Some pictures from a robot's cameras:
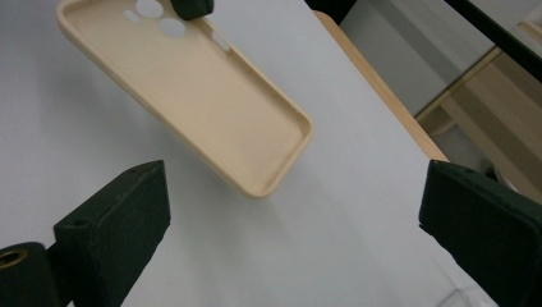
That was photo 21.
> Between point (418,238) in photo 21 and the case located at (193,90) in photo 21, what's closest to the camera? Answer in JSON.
{"value": "case located at (193,90) in photo 21"}
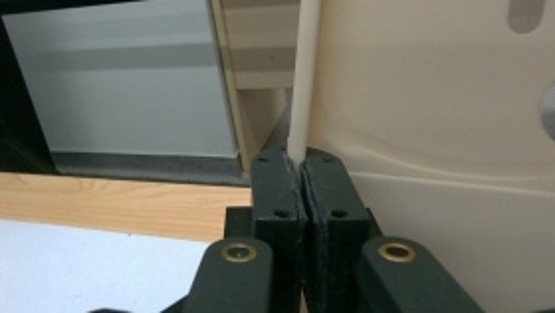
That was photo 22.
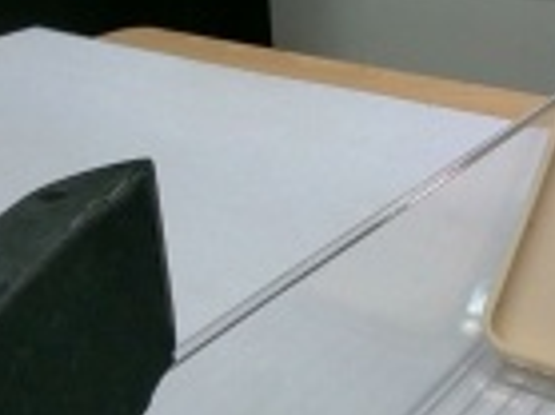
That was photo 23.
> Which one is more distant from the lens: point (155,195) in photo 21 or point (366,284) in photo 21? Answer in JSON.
{"value": "point (366,284) in photo 21"}
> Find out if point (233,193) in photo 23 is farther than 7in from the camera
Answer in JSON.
{"value": true}
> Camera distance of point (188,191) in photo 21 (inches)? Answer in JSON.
{"value_in": 8.7}
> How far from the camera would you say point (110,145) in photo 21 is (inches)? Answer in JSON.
{"value_in": 8.6}
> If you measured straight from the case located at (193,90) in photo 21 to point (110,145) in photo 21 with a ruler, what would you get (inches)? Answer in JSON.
{"value_in": 3.3}
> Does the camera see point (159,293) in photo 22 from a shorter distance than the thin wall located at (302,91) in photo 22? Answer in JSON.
{"value": false}
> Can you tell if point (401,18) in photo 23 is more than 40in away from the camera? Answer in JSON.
{"value": true}
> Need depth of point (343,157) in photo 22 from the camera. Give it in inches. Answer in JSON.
{"value_in": 5.6}
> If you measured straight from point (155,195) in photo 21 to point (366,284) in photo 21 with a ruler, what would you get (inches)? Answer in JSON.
{"value_in": 8.6}
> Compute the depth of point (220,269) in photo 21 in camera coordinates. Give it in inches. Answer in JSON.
{"value_in": 7.7}
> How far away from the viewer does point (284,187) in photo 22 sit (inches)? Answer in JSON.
{"value_in": 3.6}
